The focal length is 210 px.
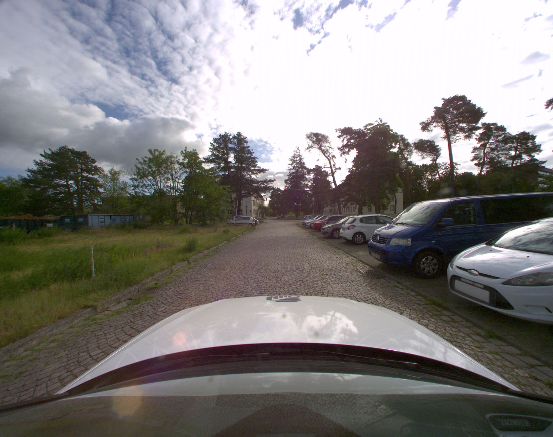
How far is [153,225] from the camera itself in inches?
983

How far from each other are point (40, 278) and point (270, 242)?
8.38m

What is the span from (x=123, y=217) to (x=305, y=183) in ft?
189

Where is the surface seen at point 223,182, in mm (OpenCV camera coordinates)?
(-11814, -7078, 43215)

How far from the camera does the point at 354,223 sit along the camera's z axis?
10.6m

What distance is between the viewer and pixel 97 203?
49776mm

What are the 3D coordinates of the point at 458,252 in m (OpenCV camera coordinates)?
(3.32, 0.65, 3.86)

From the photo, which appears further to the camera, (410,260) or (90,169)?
(90,169)

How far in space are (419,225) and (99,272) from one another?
811cm

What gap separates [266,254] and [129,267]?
434 cm

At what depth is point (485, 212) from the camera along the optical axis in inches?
198

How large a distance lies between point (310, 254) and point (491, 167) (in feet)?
211

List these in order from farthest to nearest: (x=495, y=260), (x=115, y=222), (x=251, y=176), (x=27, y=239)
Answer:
(x=251, y=176)
(x=115, y=222)
(x=27, y=239)
(x=495, y=260)

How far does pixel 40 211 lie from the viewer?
45.1 m

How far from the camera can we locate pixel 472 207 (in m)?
5.15

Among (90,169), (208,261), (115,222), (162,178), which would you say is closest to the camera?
(208,261)

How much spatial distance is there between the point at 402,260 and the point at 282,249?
5035 mm

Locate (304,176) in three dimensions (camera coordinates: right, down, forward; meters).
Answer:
(7.99, -13.07, 66.95)

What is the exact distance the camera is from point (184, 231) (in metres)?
18.8

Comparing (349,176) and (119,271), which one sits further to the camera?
(349,176)

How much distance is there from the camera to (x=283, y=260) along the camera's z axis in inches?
279

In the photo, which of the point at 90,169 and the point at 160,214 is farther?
the point at 90,169

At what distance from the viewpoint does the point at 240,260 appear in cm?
721
